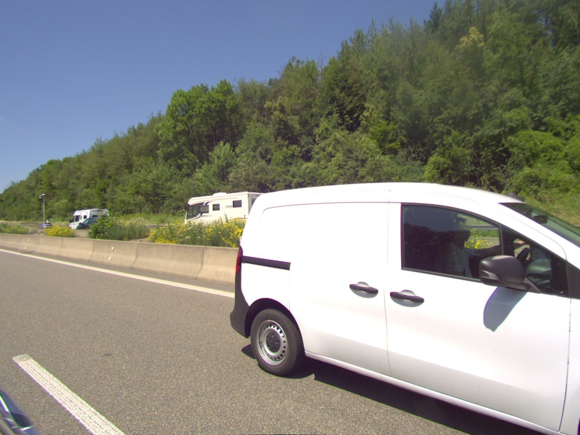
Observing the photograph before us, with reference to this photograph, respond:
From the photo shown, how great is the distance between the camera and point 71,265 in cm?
1281

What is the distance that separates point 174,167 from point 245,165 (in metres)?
29.9

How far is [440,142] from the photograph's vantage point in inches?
1395

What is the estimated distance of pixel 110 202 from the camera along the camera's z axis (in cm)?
7520

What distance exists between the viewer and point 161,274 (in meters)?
10.0

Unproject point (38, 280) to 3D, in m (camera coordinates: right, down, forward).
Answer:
(-6.60, 1.61, 9.39)

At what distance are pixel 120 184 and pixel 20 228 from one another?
51117 mm

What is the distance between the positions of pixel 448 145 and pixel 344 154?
36.0 ft

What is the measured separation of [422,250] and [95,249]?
13722 mm

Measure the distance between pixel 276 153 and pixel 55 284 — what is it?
4248cm

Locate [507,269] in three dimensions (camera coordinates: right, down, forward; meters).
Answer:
(1.53, 0.36, 2.57)

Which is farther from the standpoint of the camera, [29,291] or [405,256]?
[29,291]

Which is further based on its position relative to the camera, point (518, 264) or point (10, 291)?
point (10, 291)

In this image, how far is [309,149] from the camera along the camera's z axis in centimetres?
5066

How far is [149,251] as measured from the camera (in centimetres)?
1086

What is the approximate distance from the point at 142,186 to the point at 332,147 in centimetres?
3854

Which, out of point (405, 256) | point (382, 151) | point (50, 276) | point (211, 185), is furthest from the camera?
point (211, 185)

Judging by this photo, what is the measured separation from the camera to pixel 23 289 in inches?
321

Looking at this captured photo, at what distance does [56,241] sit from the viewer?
1647 cm

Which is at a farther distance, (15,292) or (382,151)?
(382,151)

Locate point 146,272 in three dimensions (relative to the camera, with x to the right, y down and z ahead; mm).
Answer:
(-4175, 1546, 10442)

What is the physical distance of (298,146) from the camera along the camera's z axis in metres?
50.5

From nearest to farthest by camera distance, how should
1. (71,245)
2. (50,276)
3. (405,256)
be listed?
1. (405,256)
2. (50,276)
3. (71,245)
